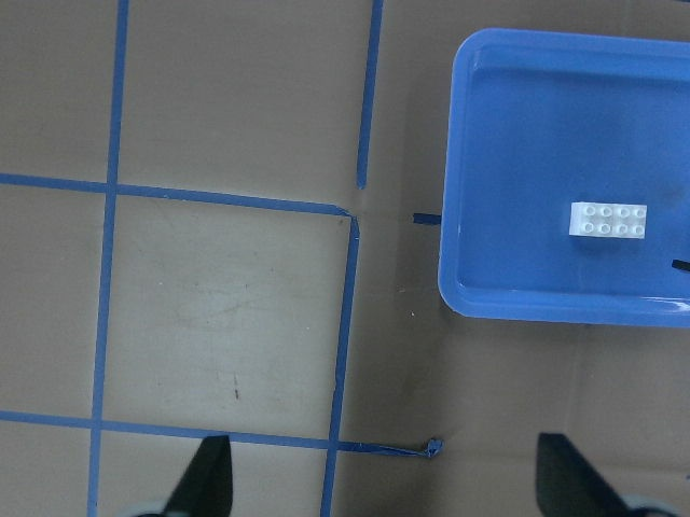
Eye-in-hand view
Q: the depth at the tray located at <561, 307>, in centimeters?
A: Roughly 48.0 centimeters from the viewpoint.
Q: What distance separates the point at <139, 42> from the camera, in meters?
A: Approximately 0.479 meters.
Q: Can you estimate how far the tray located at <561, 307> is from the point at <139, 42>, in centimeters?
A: roughly 47.8 centimeters
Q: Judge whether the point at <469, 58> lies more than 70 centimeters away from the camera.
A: no
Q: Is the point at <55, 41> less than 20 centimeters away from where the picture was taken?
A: no
